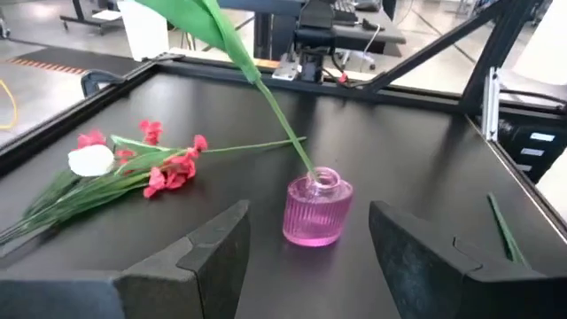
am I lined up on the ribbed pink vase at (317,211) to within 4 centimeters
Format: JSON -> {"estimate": false}
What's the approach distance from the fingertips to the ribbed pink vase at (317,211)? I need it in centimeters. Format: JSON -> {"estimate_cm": 15.1}
